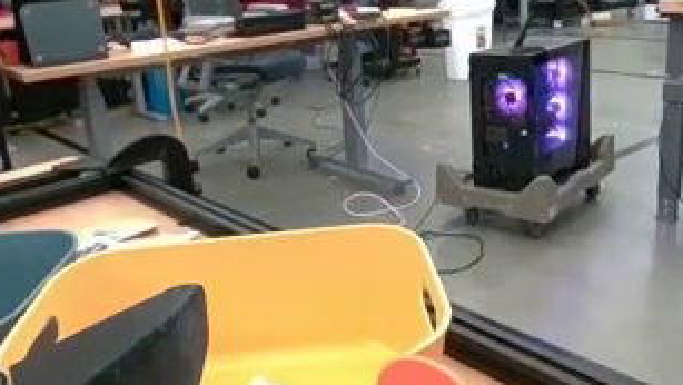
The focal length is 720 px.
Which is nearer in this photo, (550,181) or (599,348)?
(599,348)

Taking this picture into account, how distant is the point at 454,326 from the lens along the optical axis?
47.1 centimetres

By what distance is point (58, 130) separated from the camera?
153.94 inches

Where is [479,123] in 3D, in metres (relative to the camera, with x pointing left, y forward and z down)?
(-0.538, 2.767, -0.269)

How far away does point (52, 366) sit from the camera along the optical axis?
78mm

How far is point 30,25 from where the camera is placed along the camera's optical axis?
2.388m

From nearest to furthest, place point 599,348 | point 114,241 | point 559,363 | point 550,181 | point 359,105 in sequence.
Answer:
point 559,363 < point 114,241 < point 599,348 < point 550,181 < point 359,105

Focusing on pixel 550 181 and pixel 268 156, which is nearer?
pixel 550 181

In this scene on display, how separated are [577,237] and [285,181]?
4.680ft

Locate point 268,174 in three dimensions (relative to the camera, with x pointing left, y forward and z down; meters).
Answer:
(0.355, 3.573, -0.089)

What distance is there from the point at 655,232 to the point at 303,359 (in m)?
2.402

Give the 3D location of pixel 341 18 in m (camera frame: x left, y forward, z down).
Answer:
(-0.004, 3.064, -0.740)

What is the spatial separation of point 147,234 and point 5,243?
22.9cm

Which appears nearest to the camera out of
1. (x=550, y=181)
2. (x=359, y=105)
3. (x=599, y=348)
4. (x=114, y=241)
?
(x=114, y=241)

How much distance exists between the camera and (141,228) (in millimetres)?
722

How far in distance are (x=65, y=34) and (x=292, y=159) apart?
1519mm

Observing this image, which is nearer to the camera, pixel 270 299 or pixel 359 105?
pixel 270 299

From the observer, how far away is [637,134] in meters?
3.423

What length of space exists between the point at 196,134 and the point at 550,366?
3.787 meters

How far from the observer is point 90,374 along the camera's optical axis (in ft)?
0.249

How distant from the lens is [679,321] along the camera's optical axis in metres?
1.985

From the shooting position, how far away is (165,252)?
43.1cm

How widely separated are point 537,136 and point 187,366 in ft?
8.847
